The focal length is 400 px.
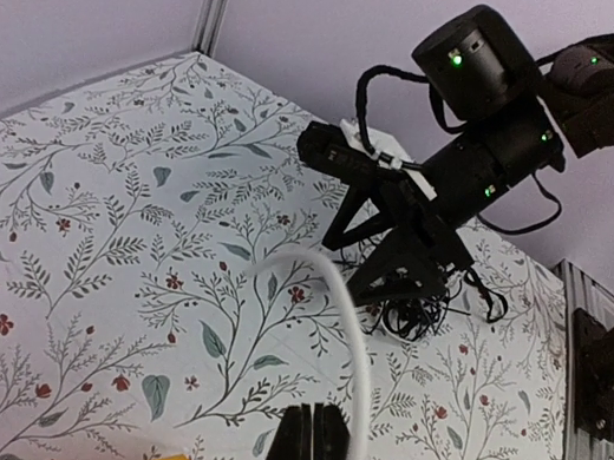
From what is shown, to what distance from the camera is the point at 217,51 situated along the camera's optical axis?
67.3 cm

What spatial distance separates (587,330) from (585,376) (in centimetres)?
9.1

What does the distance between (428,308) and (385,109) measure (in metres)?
0.340

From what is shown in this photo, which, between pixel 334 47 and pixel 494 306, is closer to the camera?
pixel 494 306

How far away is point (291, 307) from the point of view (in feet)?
1.112

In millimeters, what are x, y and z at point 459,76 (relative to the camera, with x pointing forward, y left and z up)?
(236, -99, 100)

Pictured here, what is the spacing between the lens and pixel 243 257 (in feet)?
1.176

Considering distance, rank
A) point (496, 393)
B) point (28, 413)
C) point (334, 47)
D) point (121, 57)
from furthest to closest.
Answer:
1. point (334, 47)
2. point (121, 57)
3. point (496, 393)
4. point (28, 413)

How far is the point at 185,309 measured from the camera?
0.989ft

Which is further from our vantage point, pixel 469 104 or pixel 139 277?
pixel 139 277

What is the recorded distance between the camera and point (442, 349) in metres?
0.361

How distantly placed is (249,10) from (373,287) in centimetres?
53.3

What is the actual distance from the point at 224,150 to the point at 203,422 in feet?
1.006

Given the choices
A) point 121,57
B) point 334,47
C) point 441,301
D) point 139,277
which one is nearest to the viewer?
point 139,277

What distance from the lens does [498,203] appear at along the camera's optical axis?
59.3cm

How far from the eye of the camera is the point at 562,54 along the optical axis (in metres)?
0.244

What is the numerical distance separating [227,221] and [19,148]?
0.240 m

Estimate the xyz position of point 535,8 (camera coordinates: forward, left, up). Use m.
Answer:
(0.417, -0.303, 0.291)

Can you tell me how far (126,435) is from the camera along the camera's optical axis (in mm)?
219

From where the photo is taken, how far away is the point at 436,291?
282mm

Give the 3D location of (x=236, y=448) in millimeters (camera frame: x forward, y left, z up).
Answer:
(240, 47, -147)

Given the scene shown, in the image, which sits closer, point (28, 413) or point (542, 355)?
point (28, 413)

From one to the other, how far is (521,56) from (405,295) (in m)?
0.191
